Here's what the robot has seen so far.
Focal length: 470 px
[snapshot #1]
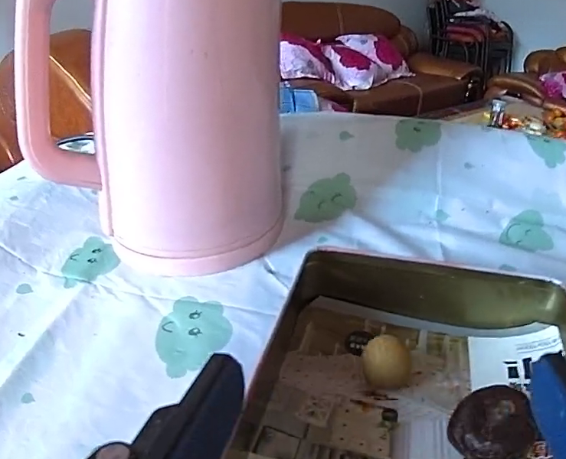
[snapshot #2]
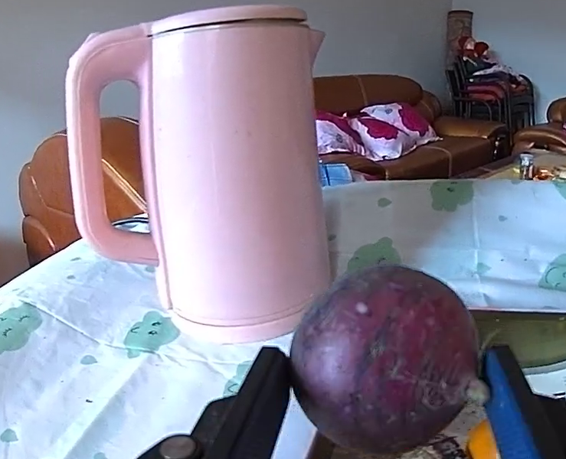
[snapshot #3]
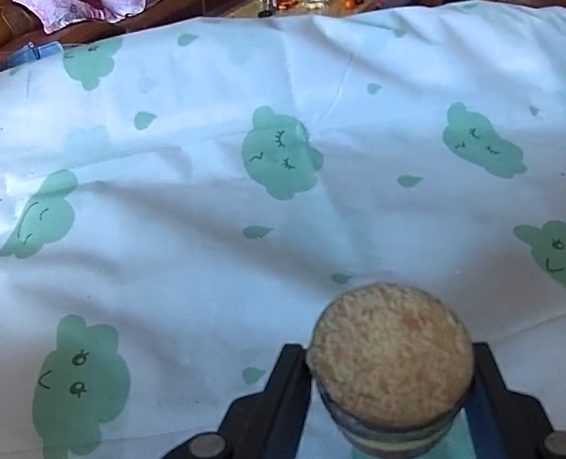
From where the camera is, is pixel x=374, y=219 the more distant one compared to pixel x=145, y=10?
no
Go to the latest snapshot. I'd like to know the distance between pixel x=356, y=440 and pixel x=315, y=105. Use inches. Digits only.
8.4
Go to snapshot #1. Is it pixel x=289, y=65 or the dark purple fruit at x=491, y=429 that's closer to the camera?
dark purple fruit at x=491, y=429
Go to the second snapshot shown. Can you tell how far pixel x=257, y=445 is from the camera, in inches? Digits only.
3.5
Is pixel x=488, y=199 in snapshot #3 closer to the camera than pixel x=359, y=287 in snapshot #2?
no
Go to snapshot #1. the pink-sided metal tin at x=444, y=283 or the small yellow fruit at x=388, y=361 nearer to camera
small yellow fruit
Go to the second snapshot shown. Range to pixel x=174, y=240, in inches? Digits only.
12.8
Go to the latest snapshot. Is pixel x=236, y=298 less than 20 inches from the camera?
yes
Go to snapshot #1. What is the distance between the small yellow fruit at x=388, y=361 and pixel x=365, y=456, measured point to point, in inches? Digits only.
1.9
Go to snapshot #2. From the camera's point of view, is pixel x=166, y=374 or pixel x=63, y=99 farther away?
pixel x=63, y=99
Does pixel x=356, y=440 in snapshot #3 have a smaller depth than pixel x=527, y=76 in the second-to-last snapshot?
yes
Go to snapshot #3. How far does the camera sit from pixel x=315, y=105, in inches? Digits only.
10.8
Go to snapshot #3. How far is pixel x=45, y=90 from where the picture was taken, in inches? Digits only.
10.6
